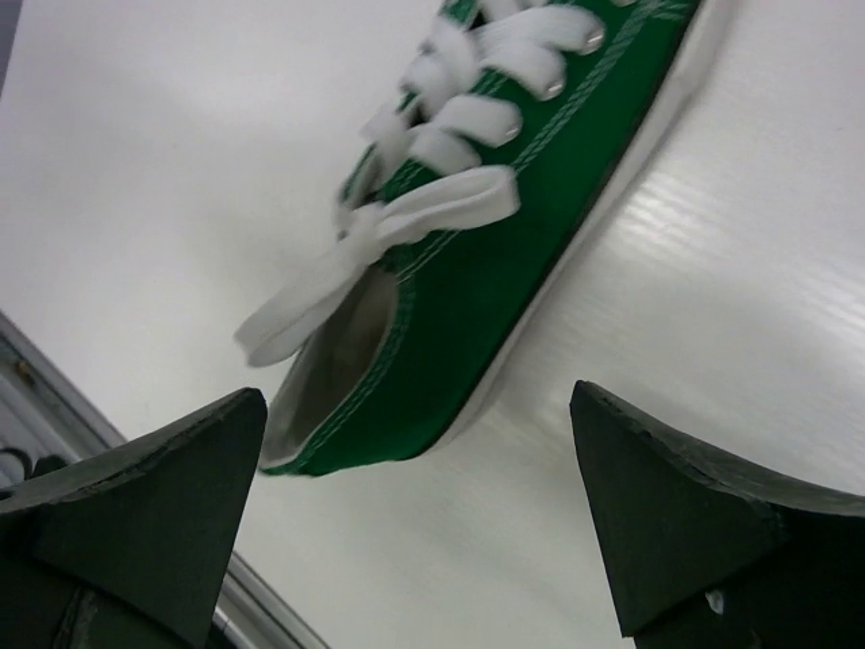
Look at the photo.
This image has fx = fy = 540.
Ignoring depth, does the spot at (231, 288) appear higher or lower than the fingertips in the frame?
higher

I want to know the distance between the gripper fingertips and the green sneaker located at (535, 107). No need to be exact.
0.10 metres

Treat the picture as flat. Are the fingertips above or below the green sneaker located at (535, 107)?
below

